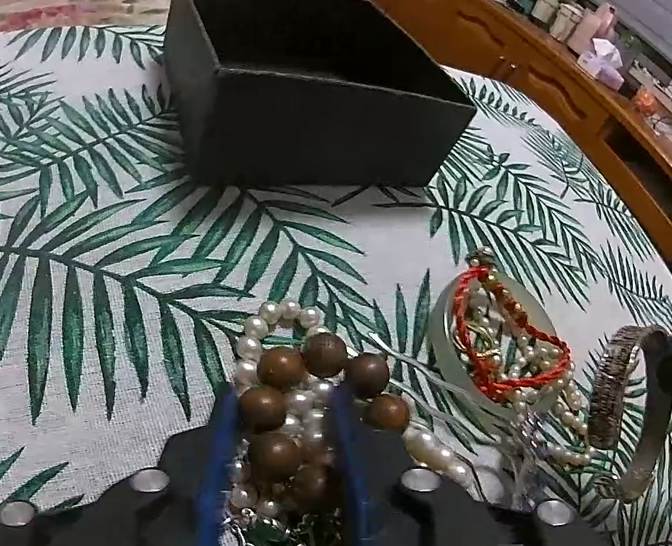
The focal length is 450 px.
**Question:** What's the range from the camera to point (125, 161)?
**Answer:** 173 millimetres

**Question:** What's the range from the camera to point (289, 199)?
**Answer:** 196 millimetres

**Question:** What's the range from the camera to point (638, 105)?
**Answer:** 1163 millimetres

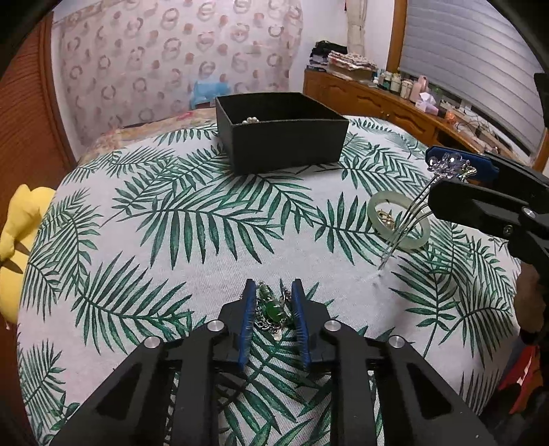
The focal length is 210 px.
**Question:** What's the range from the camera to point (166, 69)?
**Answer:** 1254 millimetres

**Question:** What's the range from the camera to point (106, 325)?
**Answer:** 101 millimetres

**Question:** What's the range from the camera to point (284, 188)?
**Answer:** 199 millimetres

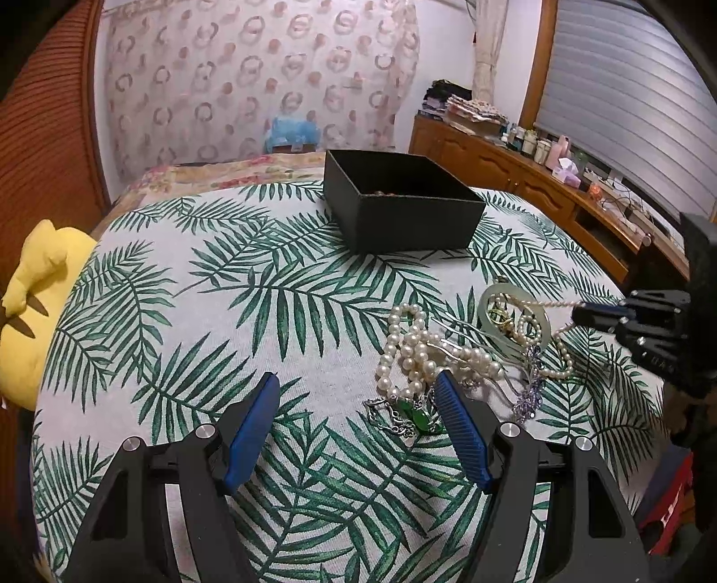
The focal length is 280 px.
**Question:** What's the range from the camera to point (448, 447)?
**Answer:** 131 millimetres

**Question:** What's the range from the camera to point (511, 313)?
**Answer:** 213 millimetres

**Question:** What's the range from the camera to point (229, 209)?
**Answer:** 269 millimetres

